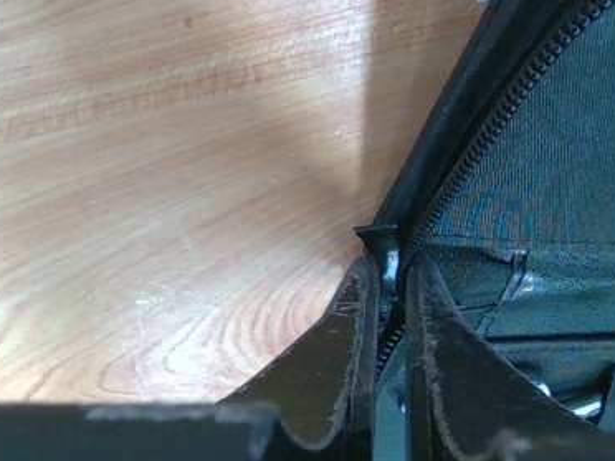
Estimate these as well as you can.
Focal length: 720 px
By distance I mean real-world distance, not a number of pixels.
What distance is there between pixel <470, 124> and pixel <30, 217>?
0.078 m.

What distance is there between pixel <131, 7> and pixel <52, 179>?
0.034 m.

What distance is there between pixel <400, 258> and pixel <176, 293>?
0.046 m.

